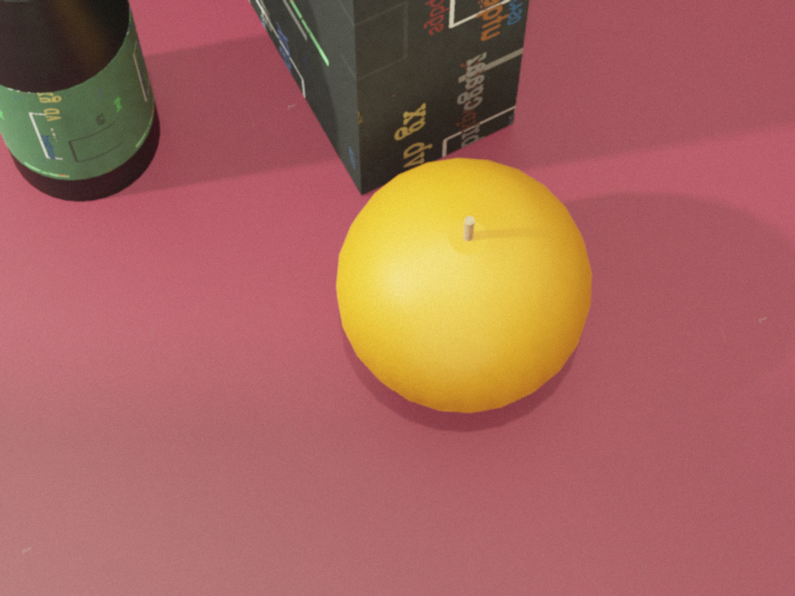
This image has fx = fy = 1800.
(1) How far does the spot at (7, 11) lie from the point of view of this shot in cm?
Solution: 45.0
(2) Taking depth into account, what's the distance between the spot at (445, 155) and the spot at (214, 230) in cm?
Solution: 7.3
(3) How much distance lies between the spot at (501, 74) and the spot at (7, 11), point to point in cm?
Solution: 14.1
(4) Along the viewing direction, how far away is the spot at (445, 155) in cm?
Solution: 54.0
